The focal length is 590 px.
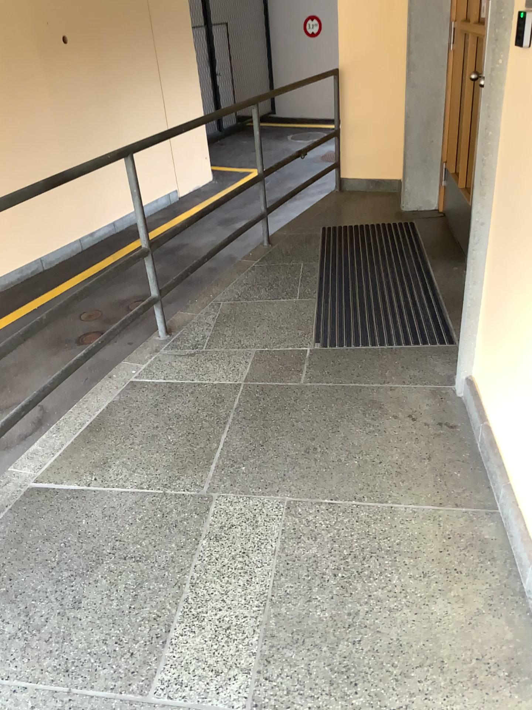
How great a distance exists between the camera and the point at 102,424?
8.01 ft

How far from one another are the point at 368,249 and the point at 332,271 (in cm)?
42

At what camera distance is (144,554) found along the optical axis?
1781mm

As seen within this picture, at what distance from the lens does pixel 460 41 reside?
3535 mm

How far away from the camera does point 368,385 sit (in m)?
2.46

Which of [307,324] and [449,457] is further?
[307,324]

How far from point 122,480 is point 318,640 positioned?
929 millimetres

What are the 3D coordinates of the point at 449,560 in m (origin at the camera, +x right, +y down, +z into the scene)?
(0.52, 0.60, 1.66)

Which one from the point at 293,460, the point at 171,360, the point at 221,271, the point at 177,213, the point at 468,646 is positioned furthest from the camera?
the point at 221,271

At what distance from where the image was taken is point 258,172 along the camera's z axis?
378 cm

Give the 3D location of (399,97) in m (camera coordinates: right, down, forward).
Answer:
(1.02, -1.90, 4.47)

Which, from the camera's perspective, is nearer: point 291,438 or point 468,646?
point 468,646

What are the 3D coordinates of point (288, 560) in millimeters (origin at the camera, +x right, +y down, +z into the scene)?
(68, 623, 1715)

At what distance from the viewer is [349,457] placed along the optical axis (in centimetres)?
209

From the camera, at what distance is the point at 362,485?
1963 mm

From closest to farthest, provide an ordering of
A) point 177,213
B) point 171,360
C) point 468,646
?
point 468,646 → point 171,360 → point 177,213

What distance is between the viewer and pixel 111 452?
2.26 metres

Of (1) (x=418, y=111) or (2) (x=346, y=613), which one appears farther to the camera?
(1) (x=418, y=111)

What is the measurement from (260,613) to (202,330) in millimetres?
1711

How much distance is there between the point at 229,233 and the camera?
361cm

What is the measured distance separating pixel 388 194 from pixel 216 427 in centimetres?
322

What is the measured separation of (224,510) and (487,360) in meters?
1.07

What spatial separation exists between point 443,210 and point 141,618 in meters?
3.57
